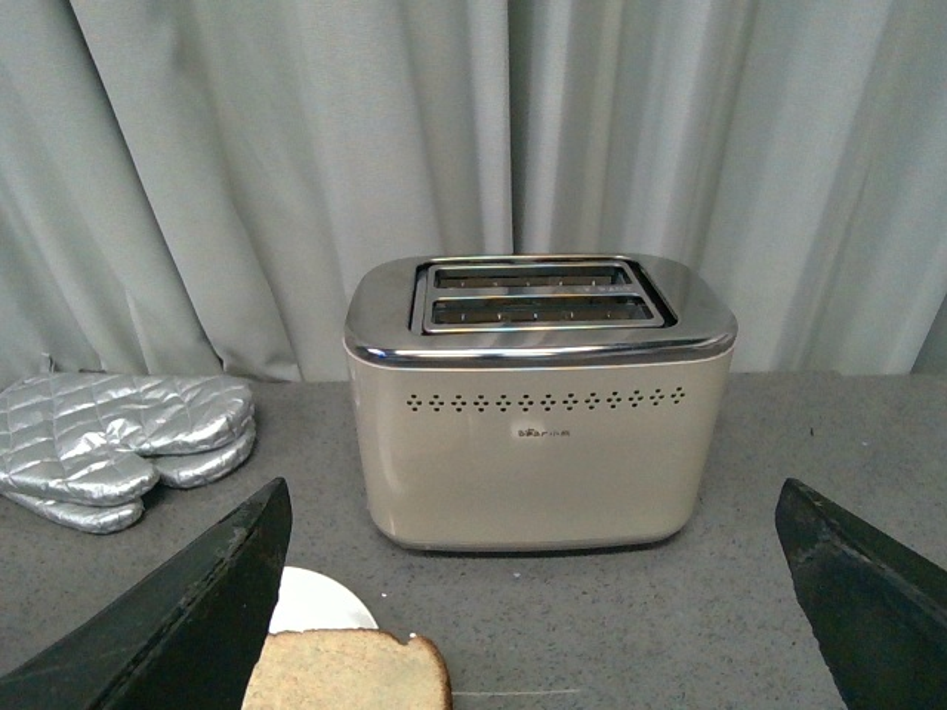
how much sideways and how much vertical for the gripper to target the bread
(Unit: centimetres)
7.6 cm to the left / 25.2 cm down

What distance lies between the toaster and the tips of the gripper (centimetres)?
25.0 cm

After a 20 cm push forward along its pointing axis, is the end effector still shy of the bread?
No

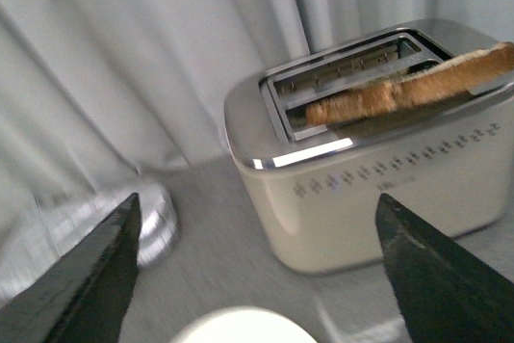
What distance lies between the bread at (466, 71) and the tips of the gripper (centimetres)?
18.6 cm

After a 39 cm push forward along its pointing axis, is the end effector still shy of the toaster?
No

